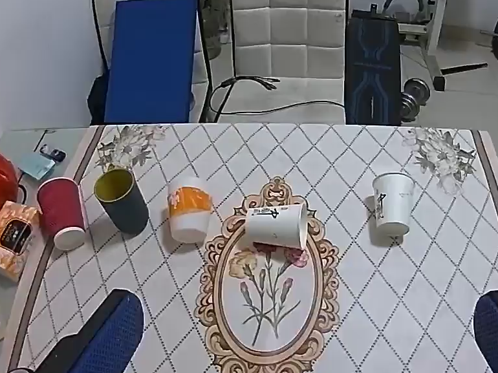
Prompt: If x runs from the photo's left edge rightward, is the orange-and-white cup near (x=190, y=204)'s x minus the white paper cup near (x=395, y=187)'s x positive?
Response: no

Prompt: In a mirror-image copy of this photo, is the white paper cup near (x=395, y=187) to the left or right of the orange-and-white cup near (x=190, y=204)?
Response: left

